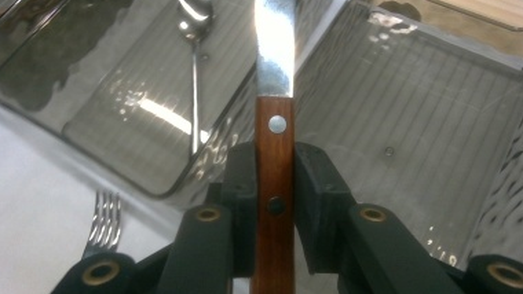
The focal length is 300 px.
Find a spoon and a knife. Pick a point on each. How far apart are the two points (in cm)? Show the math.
Spoon: pixel (196, 7), depth ≈ 27.5 cm
Knife: pixel (273, 279), depth ≈ 8.2 cm
Difference across the image ≈ 17.3 cm
Depth difference = 27.5 - 8.2 = 19.3 cm
Total distance = √(difference across the image² + depth difference²) = √(17.3² + 19.3²) = 25.9 cm
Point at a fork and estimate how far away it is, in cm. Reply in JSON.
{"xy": [105, 231], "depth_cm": 23.0}
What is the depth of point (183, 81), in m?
0.273
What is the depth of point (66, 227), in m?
0.234
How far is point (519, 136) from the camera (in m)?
0.223
